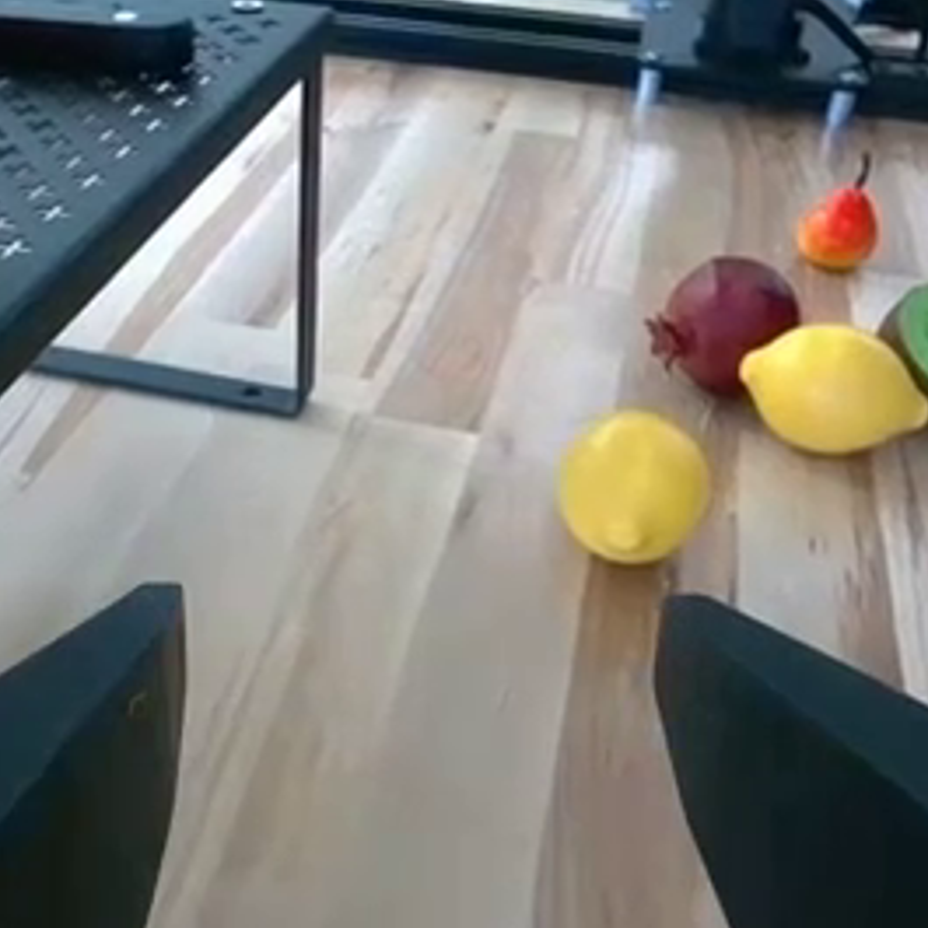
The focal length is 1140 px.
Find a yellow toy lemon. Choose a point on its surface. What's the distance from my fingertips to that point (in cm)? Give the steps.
Where the fingertips would meet: pixel (434, 665), depth: about 11.0 cm
Yellow toy lemon: pixel (639, 474), depth: about 32.7 cm
Ahead = object depth - fingertip depth = 32.7 - 11.0 = 21.7 cm
Right of the fingertips: about 7.9 cm
Down from the fingertips: about -1.7 cm
Straight-line distance = sqrt(ahead^2 + right^2 + down^2) = sqrt(21.7^2 + 7.9^2 + (-1.7)^2) = 23.2 cm
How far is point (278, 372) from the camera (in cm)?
42.1
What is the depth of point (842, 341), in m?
0.374
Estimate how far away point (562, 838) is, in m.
0.266
